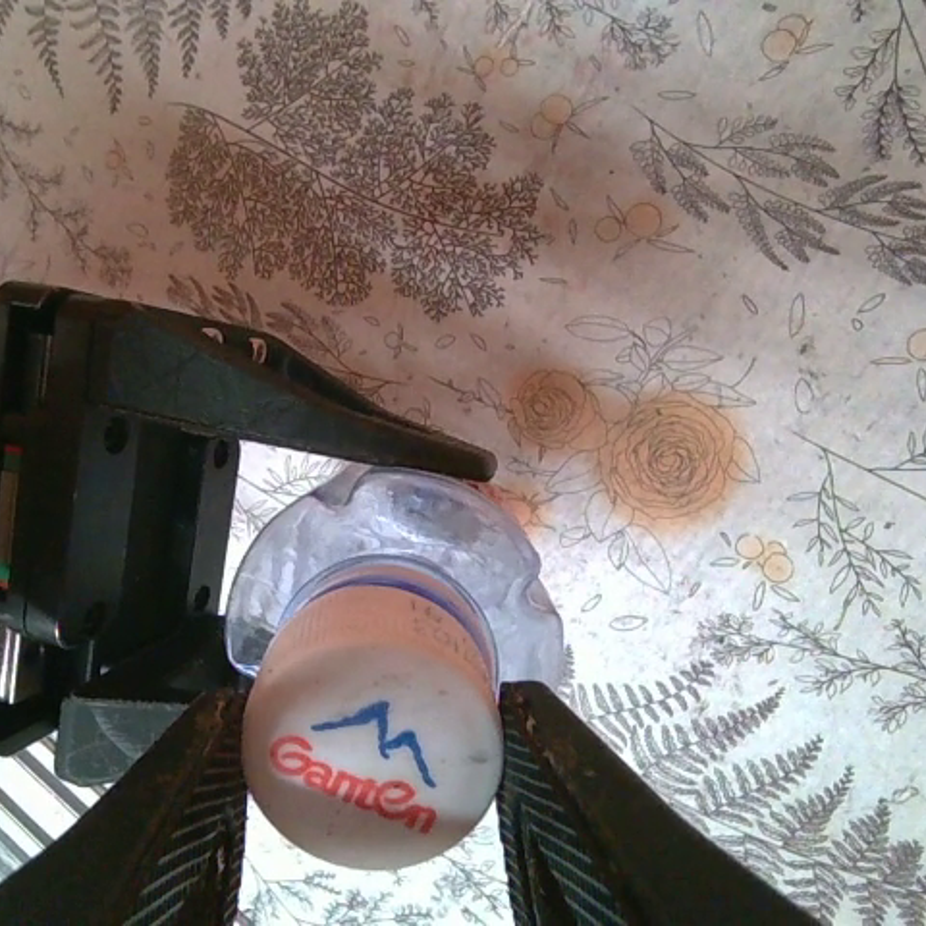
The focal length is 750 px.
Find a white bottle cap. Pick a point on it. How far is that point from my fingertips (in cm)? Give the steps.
Where the fingertips would meet: at (373, 721), depth ≈ 9.6 cm
White bottle cap: at (375, 757), depth ≈ 8.6 cm
Ahead = object depth − fingertip depth = 8.6 − 9.6 = -1.0 cm
Right of the fingertips ≈ 0.0 cm
Down from the fingertips ≈ 0.1 cm
Straight-line distance = √(ahead² + right² + down²) = √((-1.0)² + 0.0² + 0.1²) = 1.0 cm
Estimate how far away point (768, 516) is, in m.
0.236
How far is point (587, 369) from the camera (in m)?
0.252
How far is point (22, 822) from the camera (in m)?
0.369
